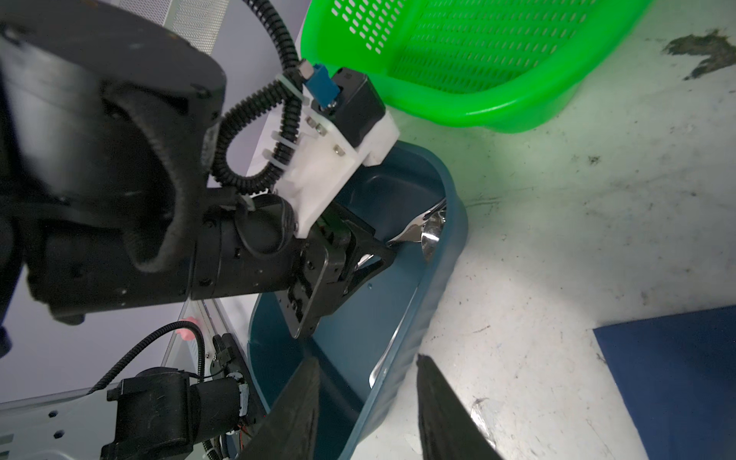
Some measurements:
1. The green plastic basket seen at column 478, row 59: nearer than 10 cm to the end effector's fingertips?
nope
